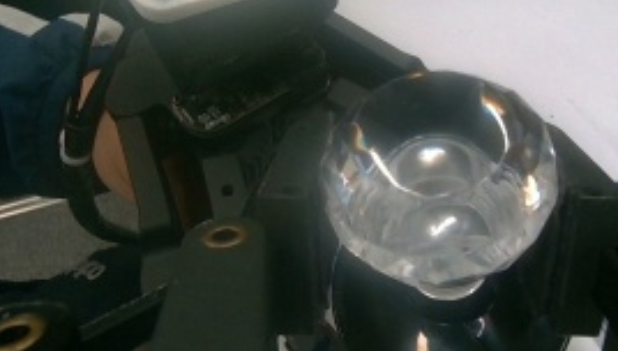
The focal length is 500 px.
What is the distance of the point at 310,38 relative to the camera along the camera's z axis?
0.146m

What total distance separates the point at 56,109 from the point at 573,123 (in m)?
0.275

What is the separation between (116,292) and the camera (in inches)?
11.72

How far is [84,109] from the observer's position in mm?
196

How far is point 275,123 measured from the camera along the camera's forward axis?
0.491 ft

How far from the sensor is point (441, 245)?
0.227 feet

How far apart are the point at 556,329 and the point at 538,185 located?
0.024 meters

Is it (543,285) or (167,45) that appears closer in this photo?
(543,285)

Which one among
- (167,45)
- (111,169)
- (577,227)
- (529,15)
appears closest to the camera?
(577,227)

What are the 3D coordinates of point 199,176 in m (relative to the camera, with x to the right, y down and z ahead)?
(-0.029, 0.000, 0.143)

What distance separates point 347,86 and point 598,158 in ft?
0.632

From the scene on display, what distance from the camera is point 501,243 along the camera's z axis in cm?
6.8

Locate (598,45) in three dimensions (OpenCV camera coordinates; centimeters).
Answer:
(21.8, -9.8, 34.6)

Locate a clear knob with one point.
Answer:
(439, 178)

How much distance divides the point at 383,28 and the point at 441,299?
35.7 cm

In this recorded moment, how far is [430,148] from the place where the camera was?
7.5 centimetres

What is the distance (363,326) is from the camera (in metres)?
0.085

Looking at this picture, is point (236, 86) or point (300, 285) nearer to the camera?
point (300, 285)
